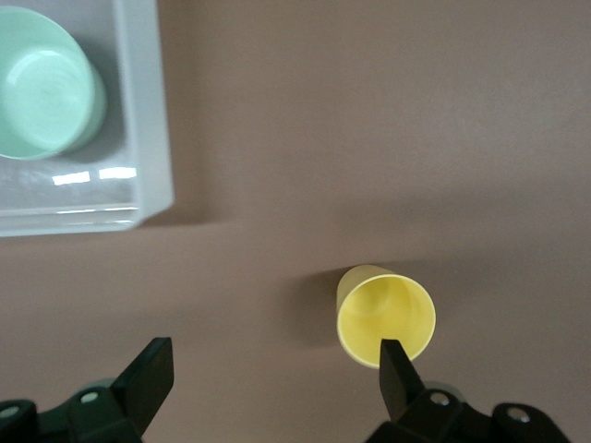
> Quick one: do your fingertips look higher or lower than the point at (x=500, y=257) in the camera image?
lower
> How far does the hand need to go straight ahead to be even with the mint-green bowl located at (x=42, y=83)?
18.3 cm
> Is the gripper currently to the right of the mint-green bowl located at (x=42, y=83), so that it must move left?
yes
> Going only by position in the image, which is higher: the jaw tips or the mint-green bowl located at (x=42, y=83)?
the mint-green bowl located at (x=42, y=83)
